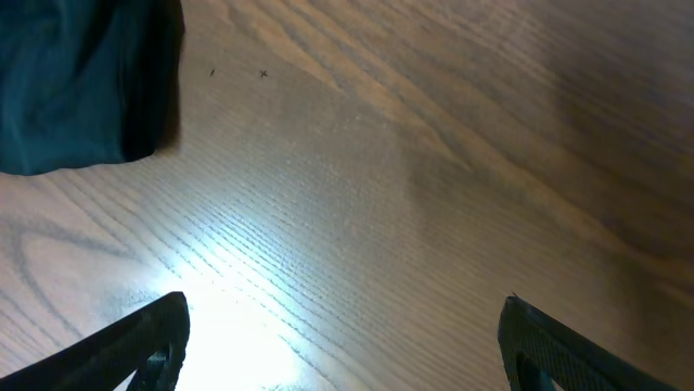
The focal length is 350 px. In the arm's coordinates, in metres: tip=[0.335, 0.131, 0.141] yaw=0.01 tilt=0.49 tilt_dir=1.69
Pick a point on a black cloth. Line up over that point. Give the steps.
Black cloth: at (90, 49)
Going straight down, the gripper lands at: (357, 256)
Offset right in the image ~ -0.190 m
Offset up in the image ~ 0.147 m
Image right, in the arm's axes = (cos(yaw), sin(yaw)) = (cos(0.01), sin(0.01)) = (1.000, 0.010)
Image up, in the arm's axes = (-sin(yaw), cos(yaw)) = (-0.010, 1.000)
Move = offset right * image right + offset up * image up = -0.190 * (1.000, 0.010) + 0.147 * (-0.010, 1.000) = (-0.191, 0.145) m
Goal = tip + move = (0.335, 0.131) + (-0.191, 0.145) = (0.144, 0.276) m
Length of the move = sqrt((-0.191)**2 + 0.145**2) = 0.240 m
Lined up before moving (within 0.02 m)? 0.240 >= 0.02, so no
